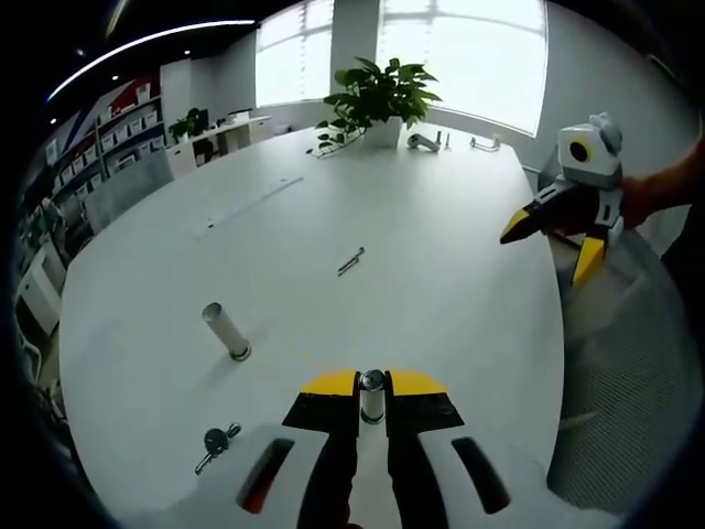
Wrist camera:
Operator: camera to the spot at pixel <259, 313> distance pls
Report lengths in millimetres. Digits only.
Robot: 233
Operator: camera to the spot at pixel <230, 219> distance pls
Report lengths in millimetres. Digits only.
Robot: 379
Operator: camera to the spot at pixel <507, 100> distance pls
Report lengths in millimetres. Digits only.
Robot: 1451
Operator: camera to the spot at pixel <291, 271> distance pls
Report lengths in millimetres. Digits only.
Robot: 285
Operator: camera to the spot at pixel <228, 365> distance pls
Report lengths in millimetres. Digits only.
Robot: 183
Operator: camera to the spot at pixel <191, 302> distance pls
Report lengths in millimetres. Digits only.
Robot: 233
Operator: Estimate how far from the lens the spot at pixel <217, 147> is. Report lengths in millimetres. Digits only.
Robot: 2887
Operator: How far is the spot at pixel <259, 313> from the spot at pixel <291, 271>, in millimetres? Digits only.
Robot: 72
